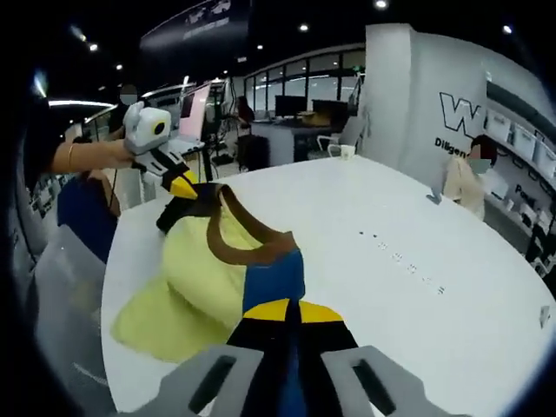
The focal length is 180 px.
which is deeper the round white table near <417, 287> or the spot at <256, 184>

The more distant is the spot at <256, 184>.

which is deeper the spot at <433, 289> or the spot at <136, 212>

The more distant is the spot at <136, 212>.

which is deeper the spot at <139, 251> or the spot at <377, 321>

The more distant is the spot at <139, 251>.

